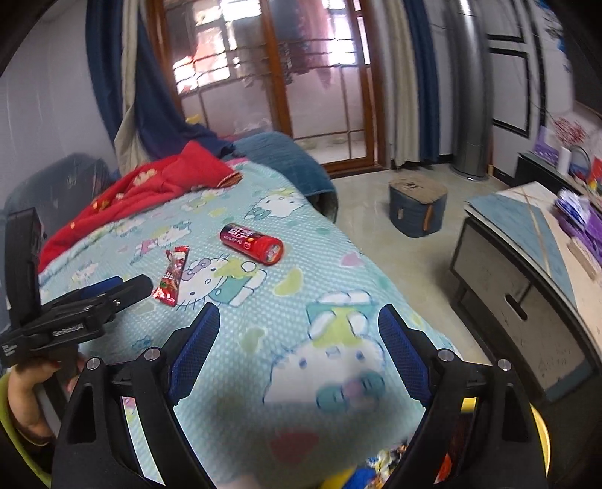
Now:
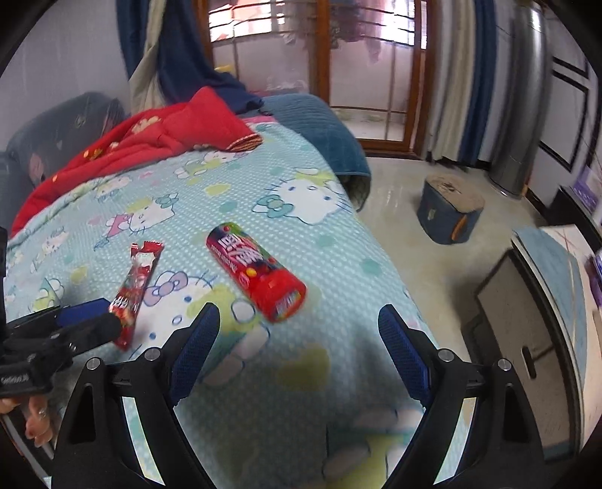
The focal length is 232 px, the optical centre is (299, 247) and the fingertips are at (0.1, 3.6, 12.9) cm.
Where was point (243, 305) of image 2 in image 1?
[248, 263]
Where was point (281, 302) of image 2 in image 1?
[269, 251]
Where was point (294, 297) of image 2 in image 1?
[277, 248]
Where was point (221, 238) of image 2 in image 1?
[229, 230]
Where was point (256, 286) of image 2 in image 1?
[254, 246]
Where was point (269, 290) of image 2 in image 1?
[262, 245]
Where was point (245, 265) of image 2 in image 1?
[246, 237]
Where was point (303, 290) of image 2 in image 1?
[281, 243]
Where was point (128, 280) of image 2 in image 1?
[170, 267]
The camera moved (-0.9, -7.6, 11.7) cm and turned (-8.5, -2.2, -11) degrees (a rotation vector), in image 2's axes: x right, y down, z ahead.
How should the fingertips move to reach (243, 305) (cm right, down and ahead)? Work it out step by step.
Match in image 1: (248, 263)
Lens distortion: small
Corrected for the turn = (248, 263) rotated by (8.5, 2.2, 11) degrees = (258, 220)
Shift in y = 220 − 305 = -85 px
Pixels from centre = 220 − 247 = -27 px
Depth = (focal length × move down − pixels from centre × move ahead) / shift = (232 × (-7.6) − (-27) × 11.7) / (-85) = (-1763.2 − (-315.9)) / (-85) = -1447.3 / (-85) = 17.0 cm
Right of the camera ≈ -4.3 cm
Down from the camera ≈ 4.5 cm
From the fingertips = (right, down, depth) − fingertips = (-4.3, 4.5, 17.0) − (0.1, 3.6, 12.9) = (-4.4, 0.9, 4.1) cm
Between the fingers? no
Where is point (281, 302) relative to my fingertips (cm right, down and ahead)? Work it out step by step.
Match in image 1: (269, 251)
Lens distortion: small
Corrected for the turn = (269, 251) rotated by (8.5, 2.2, 11) degrees = (281, 212)
Shift in y = 212 − 302 = -90 px
Pixels from centre = 212 − 247 = -35 px
Depth = (focal length × move down − pixels from centre × move ahead) / shift = (232 × (-7.6) − (-35) × 11.7) / (-90) = (-1763.2 − (-409.5)) / (-90) = -1353.7 / (-90) = 15.0 cm
Right of the camera ≈ -1.1 cm
Down from the camera ≈ 3.7 cm
From the fingertips = (right, down, depth) − fingertips = (-1.1, 3.7, 15.0) − (0.1, 3.6, 12.9) = (-1.2, 0.1, 2.1) cm
Between the fingers? no
